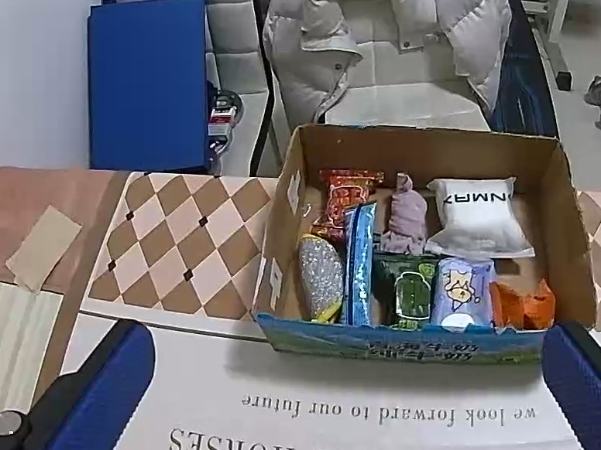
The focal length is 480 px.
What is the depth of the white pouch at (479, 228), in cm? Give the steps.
True size ≈ 8.9 cm
Edges: (479, 180), (480, 259)
Size in pixels = √((480 - 479)² + (259 - 180)²) = 79 px
Distance = focal length · true size / size in pixels = 480 · 8.9 / 79 = 54.1 cm
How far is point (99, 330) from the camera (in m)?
0.489
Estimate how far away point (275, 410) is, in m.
0.435
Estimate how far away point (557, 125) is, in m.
1.584
